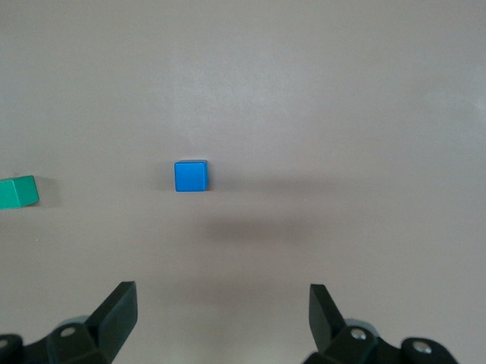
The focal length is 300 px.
To drag the blue block located at (190, 172) away from the green cube located at (19, 189), should I pull it leftward in the picture?
Options: no | yes
no

If x runs from the photo's left edge rightward, is the blue block located at (190, 172)'s x minus the green cube located at (19, 189)'s x positive?
Options: no | yes
yes

